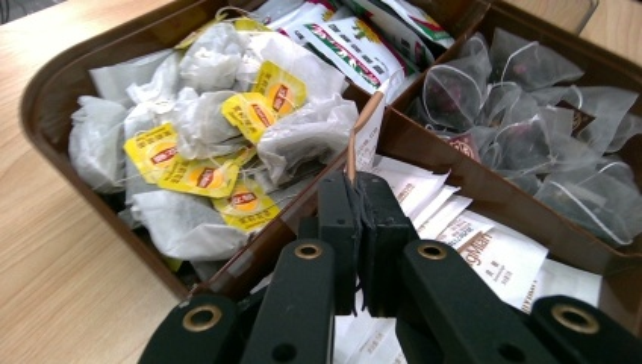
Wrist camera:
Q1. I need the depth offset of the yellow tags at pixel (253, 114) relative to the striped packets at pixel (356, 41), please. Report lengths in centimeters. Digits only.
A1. -3.7

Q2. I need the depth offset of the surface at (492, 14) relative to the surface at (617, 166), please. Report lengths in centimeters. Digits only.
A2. 4.8

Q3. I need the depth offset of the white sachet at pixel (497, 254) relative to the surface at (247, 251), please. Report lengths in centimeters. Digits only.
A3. 2.5

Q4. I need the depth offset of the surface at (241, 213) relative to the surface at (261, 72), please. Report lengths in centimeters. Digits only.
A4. -2.8

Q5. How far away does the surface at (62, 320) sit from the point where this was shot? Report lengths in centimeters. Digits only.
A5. 14.9

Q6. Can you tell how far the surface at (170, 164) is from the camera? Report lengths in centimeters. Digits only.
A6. 15.5

